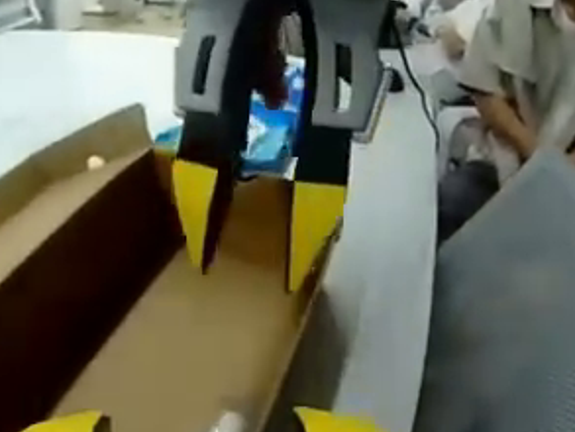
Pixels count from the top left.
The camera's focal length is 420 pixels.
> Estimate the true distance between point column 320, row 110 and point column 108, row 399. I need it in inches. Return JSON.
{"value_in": 8.4}
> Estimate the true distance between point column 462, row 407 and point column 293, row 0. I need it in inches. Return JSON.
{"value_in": 11.1}
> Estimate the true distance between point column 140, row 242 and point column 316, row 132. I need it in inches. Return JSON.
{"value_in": 8.0}
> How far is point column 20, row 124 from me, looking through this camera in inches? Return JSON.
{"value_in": 19.3}
